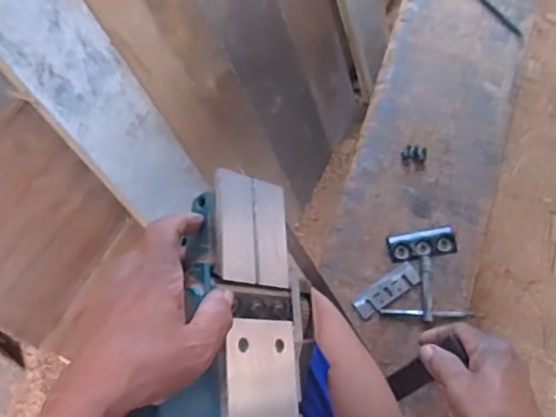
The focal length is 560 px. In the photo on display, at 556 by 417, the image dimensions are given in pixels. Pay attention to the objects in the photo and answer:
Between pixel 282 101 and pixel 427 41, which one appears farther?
pixel 282 101

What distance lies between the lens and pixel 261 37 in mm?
934

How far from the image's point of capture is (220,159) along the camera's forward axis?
0.910 meters

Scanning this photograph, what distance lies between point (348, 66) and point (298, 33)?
22.5cm

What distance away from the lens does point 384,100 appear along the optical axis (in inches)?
29.31

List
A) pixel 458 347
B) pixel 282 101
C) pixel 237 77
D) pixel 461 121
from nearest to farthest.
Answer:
pixel 458 347
pixel 461 121
pixel 237 77
pixel 282 101

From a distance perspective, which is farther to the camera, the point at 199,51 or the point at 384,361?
the point at 199,51

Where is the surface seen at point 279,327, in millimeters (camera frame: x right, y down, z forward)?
(1, 95, 453)

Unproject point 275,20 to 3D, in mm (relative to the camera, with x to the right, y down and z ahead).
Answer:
(-5, -318, 953)

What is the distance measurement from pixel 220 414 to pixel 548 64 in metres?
1.317

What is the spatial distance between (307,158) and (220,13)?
0.419m

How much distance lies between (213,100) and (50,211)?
0.289 metres

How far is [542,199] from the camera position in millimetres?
1336

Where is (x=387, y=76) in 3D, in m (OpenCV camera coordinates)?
(0.146, -0.177, 0.758)

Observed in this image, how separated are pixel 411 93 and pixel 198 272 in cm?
43.8

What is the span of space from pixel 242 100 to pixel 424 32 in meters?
0.303

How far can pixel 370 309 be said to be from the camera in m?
0.647

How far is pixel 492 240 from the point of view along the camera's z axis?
4.317 ft

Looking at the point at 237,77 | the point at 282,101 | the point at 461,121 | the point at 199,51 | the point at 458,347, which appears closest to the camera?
the point at 458,347

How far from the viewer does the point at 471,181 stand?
0.704 m

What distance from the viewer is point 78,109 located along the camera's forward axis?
0.664m

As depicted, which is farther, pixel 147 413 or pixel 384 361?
pixel 384 361

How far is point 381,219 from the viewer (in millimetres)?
690
